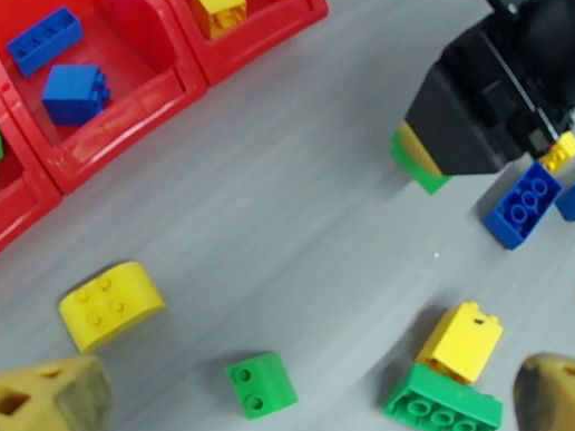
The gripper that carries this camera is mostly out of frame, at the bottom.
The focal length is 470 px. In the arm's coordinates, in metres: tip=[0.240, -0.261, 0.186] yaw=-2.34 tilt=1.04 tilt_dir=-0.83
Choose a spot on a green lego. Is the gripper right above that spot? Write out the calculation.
Green lego: pixel (446, 409)
Where the gripper would land: (274, 413)
Gap right in the image ≈ 0.094 m
Gap up in the image ≈ -0.002 m
Image right, in the arm's axes = (cos(yaw), sin(yaw)) = (cos(-2.34), sin(-2.34)) = (-0.696, -0.718)
Image up, in the arm's axes = (-sin(yaw), cos(yaw)) = (0.718, -0.696)
Move = gap right × image right + gap up × image up = 0.094 × (-0.696, -0.718) + (-0.002) × (0.718, -0.696) = (-0.067, -0.066) m
Target = tip + move = (0.240, -0.261) + (-0.067, -0.066) = (0.173, -0.327) m
Distance to move = √((-0.067)² + (-0.066)²) = 0.094 m
Lined up (within 0.02 m)? 0.094 ≥ 0.02, so no
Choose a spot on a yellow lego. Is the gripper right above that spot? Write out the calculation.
Yellow lego: pixel (118, 299)
Where the gripper would land: (274, 413)
Gap right in the image ≈ -0.090 m
Gap up in the image ≈ 0.060 m
Image right, in the arm's axes = (cos(yaw), sin(yaw)) = (cos(-2.34), sin(-2.34)) = (-0.696, -0.718)
Image up, in the arm's axes = (-sin(yaw), cos(yaw)) = (0.718, -0.696)
Move = gap right × image right + gap up × image up = -0.090 × (-0.696, -0.718) + 0.060 × (0.718, -0.696) = (0.106, 0.023) m
Target = tip + move = (0.240, -0.261) + (0.106, 0.023) = (0.346, -0.238) m
Distance to move = √(0.106² + 0.023²) = 0.108 m
Lined up (within 0.02 m)? 0.108 ≥ 0.02, so no
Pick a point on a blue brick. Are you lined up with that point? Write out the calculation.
Blue brick: pixel (56, 33)
Where the gripper would land: (274, 413)
Gap right in the image ≈ -0.190 m
Gap up in the image ≈ 0.265 m
Image right, in the arm's axes = (cos(yaw), sin(yaw)) = (cos(-2.34), sin(-2.34)) = (-0.696, -0.718)
Image up, in the arm's axes = (-sin(yaw), cos(yaw)) = (0.718, -0.696)
Move = gap right × image right + gap up × image up = -0.190 × (-0.696, -0.718) + 0.265 × (0.718, -0.696) = (0.323, -0.048) m
Target = tip + move = (0.240, -0.261) + (0.323, -0.048) = (0.563, -0.309) m
Distance to move = √(0.323² + (-0.048)²) = 0.327 m
Lined up (within 0.02 m)? 0.327 ≥ 0.02, so no
